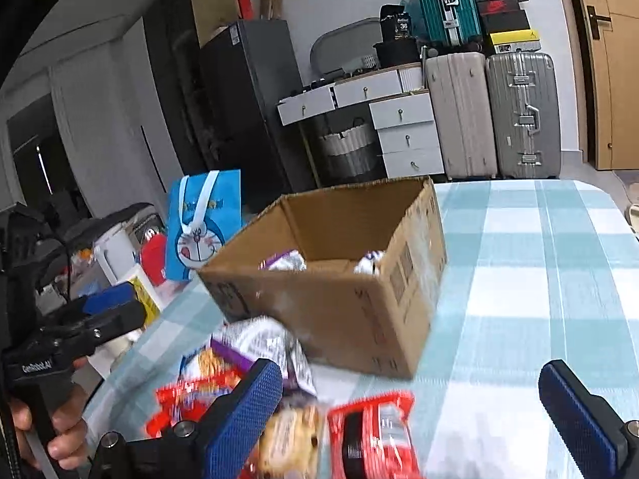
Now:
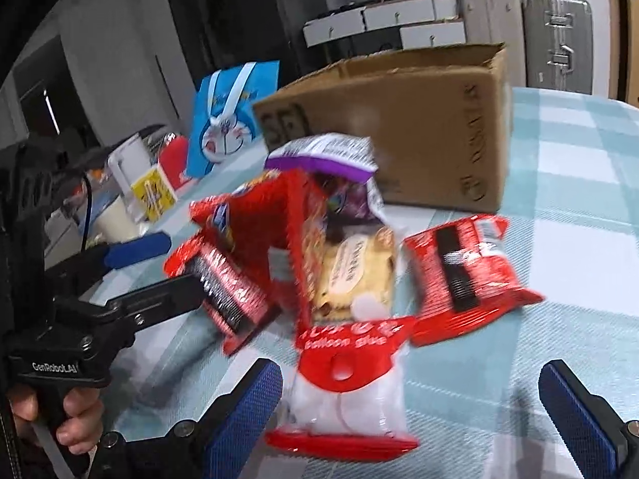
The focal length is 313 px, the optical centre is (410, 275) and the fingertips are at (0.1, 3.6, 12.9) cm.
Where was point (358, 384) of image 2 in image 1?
out of view
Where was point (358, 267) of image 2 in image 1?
[289, 443]
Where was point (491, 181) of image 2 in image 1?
[398, 357]
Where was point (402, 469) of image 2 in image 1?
out of view
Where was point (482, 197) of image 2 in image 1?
[395, 367]
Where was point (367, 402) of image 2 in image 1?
out of view
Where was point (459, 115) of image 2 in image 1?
[359, 310]
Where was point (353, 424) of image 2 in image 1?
out of view
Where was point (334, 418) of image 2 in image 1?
out of view
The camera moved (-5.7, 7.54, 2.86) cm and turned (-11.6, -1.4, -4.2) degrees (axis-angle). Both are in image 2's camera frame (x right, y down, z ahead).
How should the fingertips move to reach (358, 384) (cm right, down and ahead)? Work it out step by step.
In image 1: out of view, so can't triangulate
Depth: about 12.3 cm
Right of the camera: about -2.1 cm
Down from the camera: about 4.5 cm
Offset = (right, down, depth) - fingertips = (-2.1, 4.5, 12.3) - (0.1, 3.6, 12.9) = (-2.2, 0.9, -0.6) cm
If I closed now, would that point be between the fingertips? maybe
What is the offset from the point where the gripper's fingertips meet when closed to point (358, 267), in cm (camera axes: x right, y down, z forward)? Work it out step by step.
In image 1: (289, 443)
Lens distortion: too large to triangulate
Depth: about 17.4 cm
Right of the camera = (x - centre x) * depth / focal length = (358 - 410) * 17.4 / 313 = -2.9 cm
Down from the camera = (y - centre y) * depth / focal length = (267 - 275) * 17.4 / 313 = -0.4 cm
Offset = (right, down, depth) - fingertips = (-2.9, -0.4, 17.4) - (0.1, 3.6, 12.9) = (-3.0, -4.0, 4.5) cm
If I closed now, would that point be between the fingertips? no
